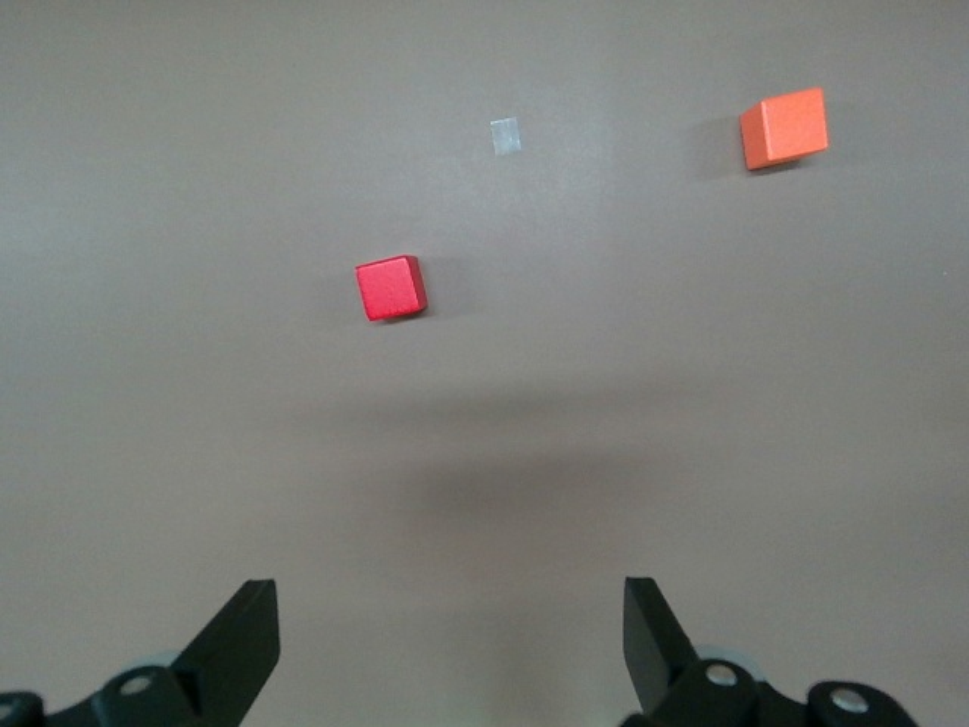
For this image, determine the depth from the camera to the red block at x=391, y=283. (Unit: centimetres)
50.8

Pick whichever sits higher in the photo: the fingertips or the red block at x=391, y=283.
the red block at x=391, y=283

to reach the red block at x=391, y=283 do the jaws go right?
no

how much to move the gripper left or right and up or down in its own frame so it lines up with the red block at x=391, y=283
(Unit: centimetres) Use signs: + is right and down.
-7.5, -10.6

